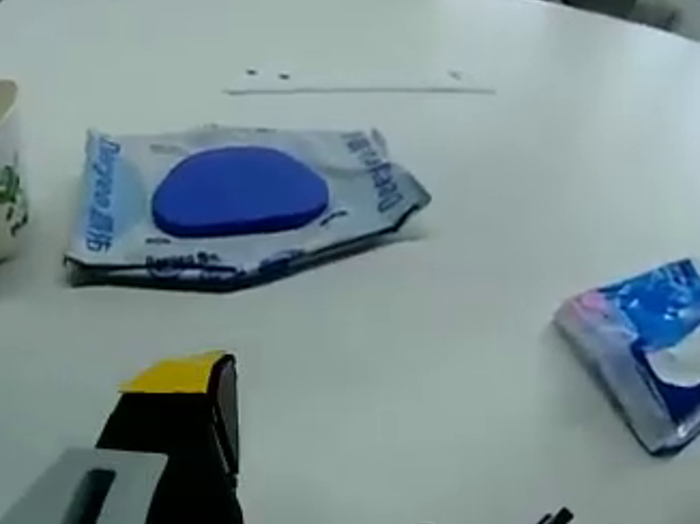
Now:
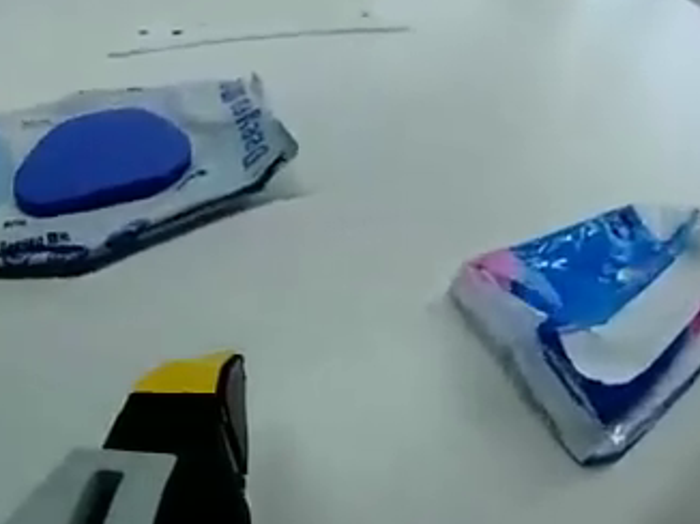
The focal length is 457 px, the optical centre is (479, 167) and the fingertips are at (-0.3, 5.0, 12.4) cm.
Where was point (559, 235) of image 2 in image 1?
[634, 280]
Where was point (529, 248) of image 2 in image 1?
[612, 289]
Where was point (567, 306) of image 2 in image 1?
[643, 333]
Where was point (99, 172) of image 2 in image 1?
[241, 203]
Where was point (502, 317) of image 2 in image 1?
[595, 337]
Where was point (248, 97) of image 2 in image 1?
[373, 149]
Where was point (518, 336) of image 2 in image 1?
[612, 352]
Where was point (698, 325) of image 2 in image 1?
out of view
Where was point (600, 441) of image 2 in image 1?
[668, 434]
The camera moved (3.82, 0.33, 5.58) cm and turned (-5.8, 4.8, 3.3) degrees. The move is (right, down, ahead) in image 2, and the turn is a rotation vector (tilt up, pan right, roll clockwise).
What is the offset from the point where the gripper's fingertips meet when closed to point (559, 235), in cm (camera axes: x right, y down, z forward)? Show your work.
Same point in image 1: (634, 280)
Lens distortion: too large to triangulate
Depth by eye: about 23.8 cm
Right of the camera = (x - centre x) * depth / focal length = (559 - 479) * 23.8 / 457 = 4.2 cm
Down from the camera = (y - centre y) * depth / focal length = (235 - 167) * 23.8 / 457 = 3.5 cm
From the fingertips = (right, down, depth) - fingertips = (4.2, 3.5, 23.8) - (-0.3, 5.0, 12.4) = (4.5, -1.5, 11.4) cm
Between the fingers? no
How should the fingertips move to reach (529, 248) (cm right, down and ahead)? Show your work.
Same point in image 1: (612, 289)
Lens distortion: too large to triangulate
Depth by eye: about 22.6 cm
Right of the camera = (x - centre x) * depth / focal length = (529 - 479) * 22.6 / 457 = 2.5 cm
Down from the camera = (y - centre y) * depth / focal length = (248 - 167) * 22.6 / 457 = 4.0 cm
From the fingertips = (right, down, depth) - fingertips = (2.5, 4.0, 22.6) - (-0.3, 5.0, 12.4) = (2.8, -1.0, 10.2) cm
Between the fingers? no
